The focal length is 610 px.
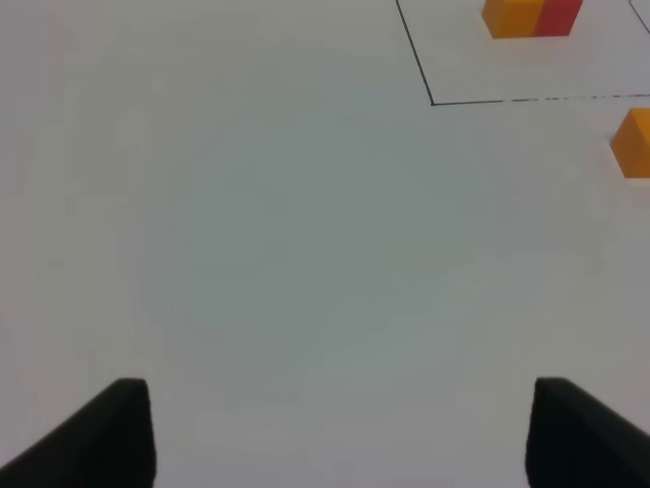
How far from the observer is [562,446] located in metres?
0.10

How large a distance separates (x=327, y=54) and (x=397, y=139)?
118 mm

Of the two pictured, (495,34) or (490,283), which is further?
(495,34)

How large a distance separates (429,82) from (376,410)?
0.30 meters

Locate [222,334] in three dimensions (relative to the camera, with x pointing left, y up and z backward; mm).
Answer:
(65, -52, -372)

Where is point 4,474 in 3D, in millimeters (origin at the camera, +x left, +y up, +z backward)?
(47, -33, -90)

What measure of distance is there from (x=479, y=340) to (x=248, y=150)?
0.22 meters

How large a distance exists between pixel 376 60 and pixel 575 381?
321 mm

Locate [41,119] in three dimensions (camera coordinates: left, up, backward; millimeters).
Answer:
(220, 98, -473)

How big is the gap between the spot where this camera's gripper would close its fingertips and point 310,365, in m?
0.24

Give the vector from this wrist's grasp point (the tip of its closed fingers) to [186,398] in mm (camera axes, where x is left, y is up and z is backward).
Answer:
(84, -54, -222)

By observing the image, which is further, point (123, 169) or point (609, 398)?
point (123, 169)

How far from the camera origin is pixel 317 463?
0.33 m

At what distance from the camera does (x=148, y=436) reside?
0.393 ft

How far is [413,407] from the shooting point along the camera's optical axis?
13.91 inches

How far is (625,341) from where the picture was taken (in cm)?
39.1

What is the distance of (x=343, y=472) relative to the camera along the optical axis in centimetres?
32.8

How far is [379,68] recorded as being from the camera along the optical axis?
0.54 m

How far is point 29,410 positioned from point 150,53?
32.1 cm

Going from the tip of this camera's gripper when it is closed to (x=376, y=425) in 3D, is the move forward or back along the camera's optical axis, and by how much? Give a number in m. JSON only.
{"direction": "forward", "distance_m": 0.221}

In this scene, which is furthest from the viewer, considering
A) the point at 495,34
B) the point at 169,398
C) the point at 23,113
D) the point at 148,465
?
the point at 495,34

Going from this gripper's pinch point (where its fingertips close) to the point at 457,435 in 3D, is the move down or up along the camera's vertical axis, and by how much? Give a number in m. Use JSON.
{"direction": "down", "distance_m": 0.074}

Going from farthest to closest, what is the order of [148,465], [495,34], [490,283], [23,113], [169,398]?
[495,34]
[23,113]
[490,283]
[169,398]
[148,465]

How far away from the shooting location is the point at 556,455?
0.11m

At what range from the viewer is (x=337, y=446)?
336 mm

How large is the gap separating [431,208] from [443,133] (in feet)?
0.27

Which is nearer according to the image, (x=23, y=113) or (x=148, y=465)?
(x=148, y=465)
